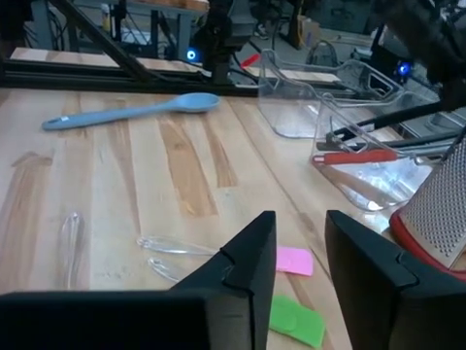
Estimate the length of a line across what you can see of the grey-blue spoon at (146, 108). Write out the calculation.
Physical size ≈ 26.7 cm
Edges: (45, 121), (218, 100)
Size in the image = √((218 − 45)² + (121 − 100)²) = 174 px
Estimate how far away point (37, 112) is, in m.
0.457
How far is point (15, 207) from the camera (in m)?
0.316
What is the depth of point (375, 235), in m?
0.085
